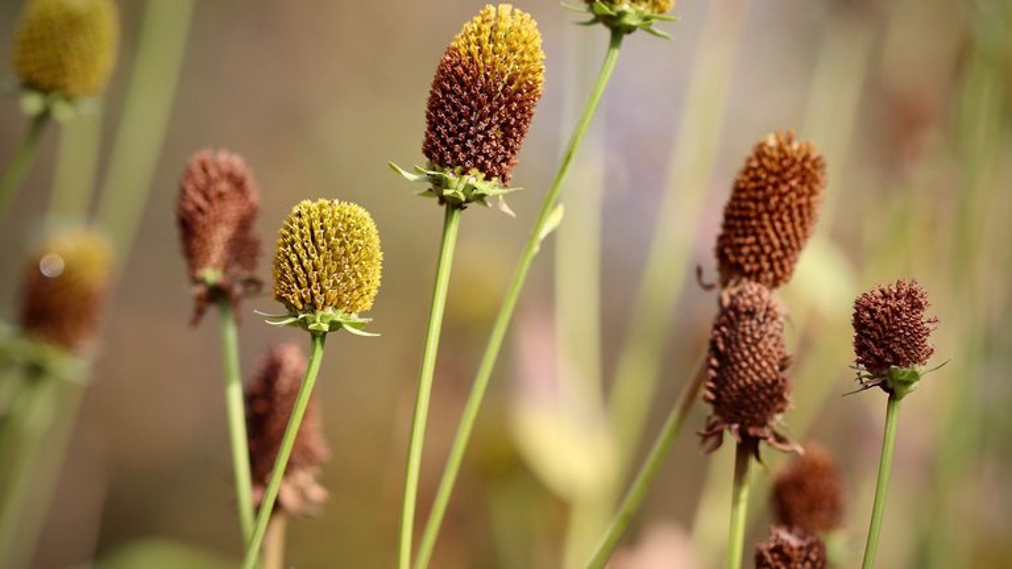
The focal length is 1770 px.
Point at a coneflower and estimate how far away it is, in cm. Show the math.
Pixel: (771, 211)
Endpoints: (745, 279), (797, 141)
Apparent size = sqrt((797 - 745)^2 + (279 - 141)^2) = 147 px
True size ≈ 2.2 cm
Distance from the camera = focal length * true size / apparent size = 1770 * 2.2 / 147 = 26.5 cm
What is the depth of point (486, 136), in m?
0.244
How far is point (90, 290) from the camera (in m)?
0.379
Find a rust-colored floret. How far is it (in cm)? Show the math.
Pixel: (747, 369)
Endpoints: (746, 443), (749, 282)
Apparent size = sqrt((749 - 746)^2 + (443 - 282)^2) = 161 px
True size ≈ 2.3 cm
Distance from the camera = focal length * true size / apparent size = 1770 * 2.3 / 161 = 25.3 cm
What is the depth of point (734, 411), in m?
0.250
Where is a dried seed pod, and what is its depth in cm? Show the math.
Pixel: (273, 427)
Endpoints: (272, 349), (298, 514)
Apparent size = sqrt((298 - 272)^2 + (514 - 349)^2) = 167 px
True size ≈ 2.7 cm
Distance from the camera = focal length * true size / apparent size = 1770 * 2.7 / 167 = 28.6 cm
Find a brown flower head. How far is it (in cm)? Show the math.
Pixel: (219, 227)
Endpoints: (216, 150), (220, 297)
Apparent size = sqrt((220 - 216)^2 + (297 - 150)^2) = 147 px
True size ≈ 2.3 cm
Distance from the camera = focal length * true size / apparent size = 1770 * 2.3 / 147 = 27.7 cm
